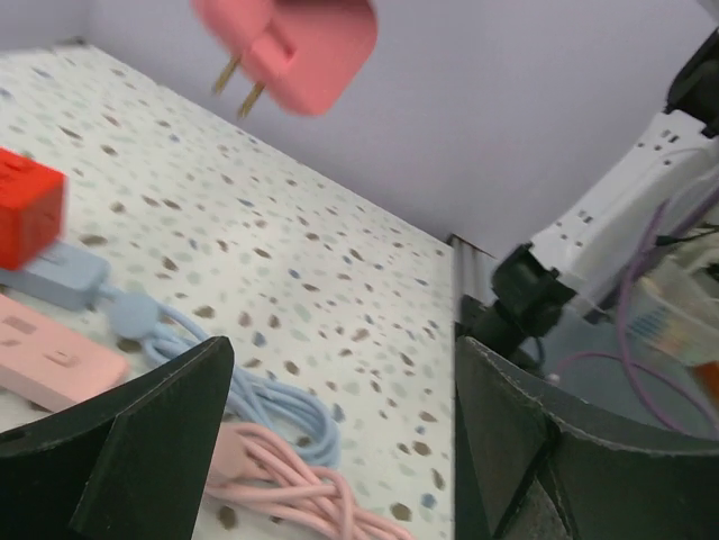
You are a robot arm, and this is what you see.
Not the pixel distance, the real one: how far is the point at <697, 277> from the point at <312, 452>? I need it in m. 1.288
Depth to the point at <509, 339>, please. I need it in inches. 21.5
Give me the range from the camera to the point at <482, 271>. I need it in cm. 77.7
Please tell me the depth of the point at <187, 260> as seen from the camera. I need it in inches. 17.9
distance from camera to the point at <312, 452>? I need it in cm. 33.6
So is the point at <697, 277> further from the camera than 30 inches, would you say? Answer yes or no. yes
